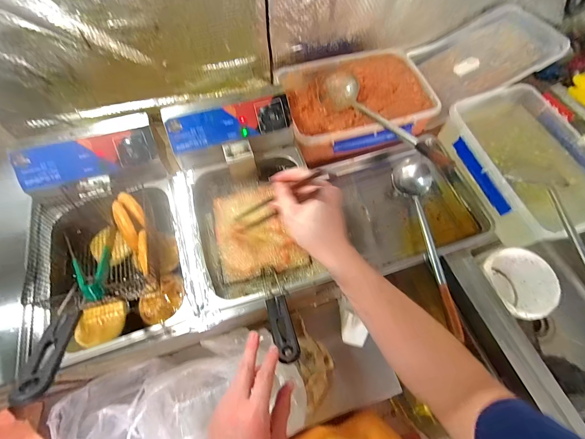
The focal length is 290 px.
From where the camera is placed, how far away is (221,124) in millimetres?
608

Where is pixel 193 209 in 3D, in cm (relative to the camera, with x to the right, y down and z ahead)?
(-20.8, -2.0, 61.4)

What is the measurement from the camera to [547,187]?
700 millimetres

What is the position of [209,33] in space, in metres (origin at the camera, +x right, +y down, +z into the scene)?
(-0.207, -0.468, 0.735)

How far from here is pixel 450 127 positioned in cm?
79.8

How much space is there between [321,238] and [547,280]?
820 mm

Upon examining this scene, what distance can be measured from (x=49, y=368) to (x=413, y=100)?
3.009 feet

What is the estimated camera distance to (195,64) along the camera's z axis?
79.6 centimetres

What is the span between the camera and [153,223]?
622 millimetres

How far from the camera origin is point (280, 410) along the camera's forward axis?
0.357 metres

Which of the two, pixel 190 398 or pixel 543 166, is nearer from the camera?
pixel 190 398

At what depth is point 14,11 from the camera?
569mm

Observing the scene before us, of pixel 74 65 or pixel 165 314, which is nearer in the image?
pixel 165 314

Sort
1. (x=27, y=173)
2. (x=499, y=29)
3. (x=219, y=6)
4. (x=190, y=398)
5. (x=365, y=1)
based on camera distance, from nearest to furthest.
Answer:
1. (x=27, y=173)
2. (x=190, y=398)
3. (x=219, y=6)
4. (x=365, y=1)
5. (x=499, y=29)

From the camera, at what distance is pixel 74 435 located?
1.812 feet

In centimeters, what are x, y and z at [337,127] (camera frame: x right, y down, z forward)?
(12.2, -24.6, 78.6)

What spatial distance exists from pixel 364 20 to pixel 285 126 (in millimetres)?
450

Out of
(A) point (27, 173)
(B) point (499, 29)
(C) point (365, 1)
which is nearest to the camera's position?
(A) point (27, 173)

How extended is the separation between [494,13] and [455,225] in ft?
2.111

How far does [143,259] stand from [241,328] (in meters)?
0.242

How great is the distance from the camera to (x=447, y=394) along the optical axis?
1.105 feet

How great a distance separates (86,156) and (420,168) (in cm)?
78.2

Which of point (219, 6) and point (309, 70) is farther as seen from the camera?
point (309, 70)
